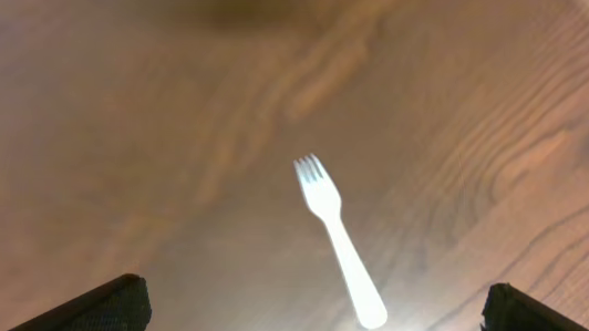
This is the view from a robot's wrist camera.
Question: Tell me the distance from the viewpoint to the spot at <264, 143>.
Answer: 312mm

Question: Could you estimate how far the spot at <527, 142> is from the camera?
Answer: 309mm

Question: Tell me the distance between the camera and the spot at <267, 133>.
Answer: 312mm

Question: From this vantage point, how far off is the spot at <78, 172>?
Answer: 314mm

